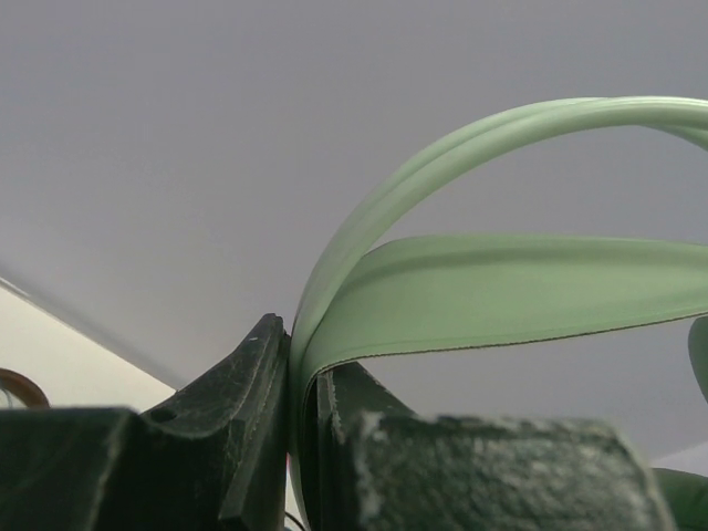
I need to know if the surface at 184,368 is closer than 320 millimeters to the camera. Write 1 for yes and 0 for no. 0
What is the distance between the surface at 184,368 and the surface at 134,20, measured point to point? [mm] Around 532 millimeters
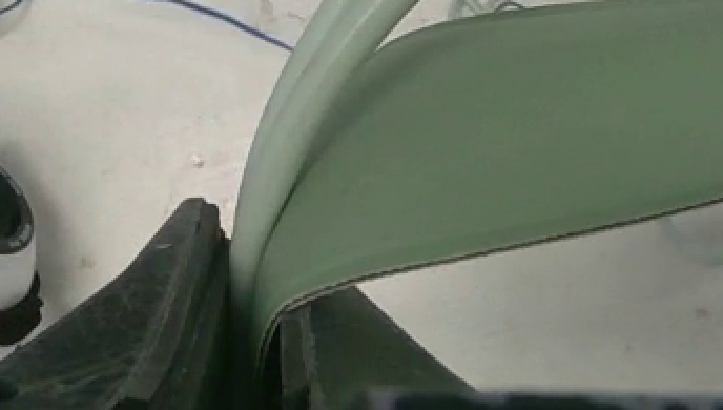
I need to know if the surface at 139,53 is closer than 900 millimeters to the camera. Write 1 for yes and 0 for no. 1
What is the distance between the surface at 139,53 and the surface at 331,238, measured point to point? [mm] Around 329 millimeters
